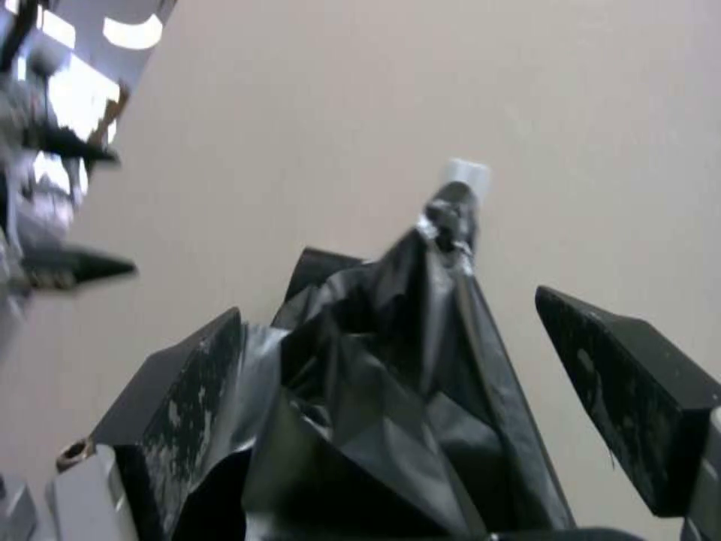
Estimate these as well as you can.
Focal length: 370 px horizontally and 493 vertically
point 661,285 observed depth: 32.8 cm
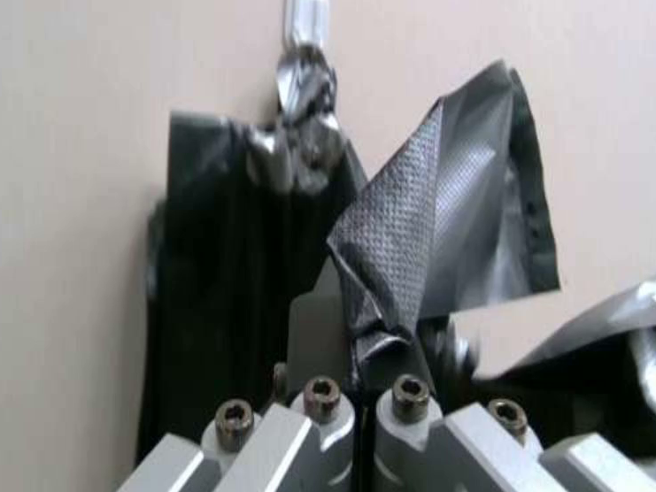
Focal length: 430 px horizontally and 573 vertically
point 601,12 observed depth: 59.6 cm
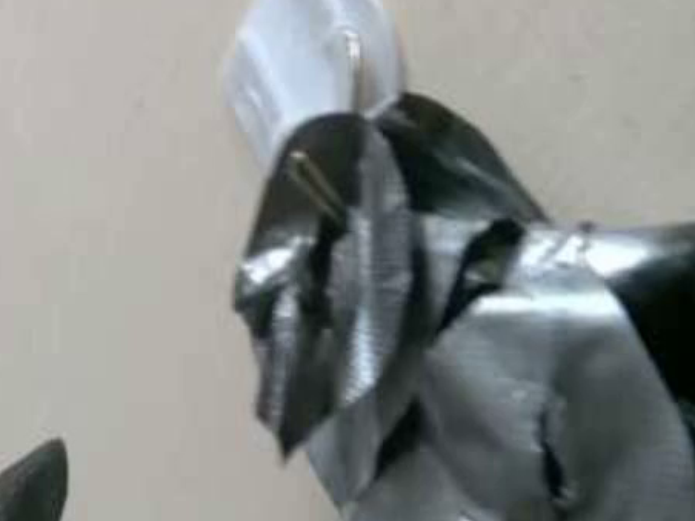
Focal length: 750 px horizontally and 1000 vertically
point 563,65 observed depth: 14.2 cm
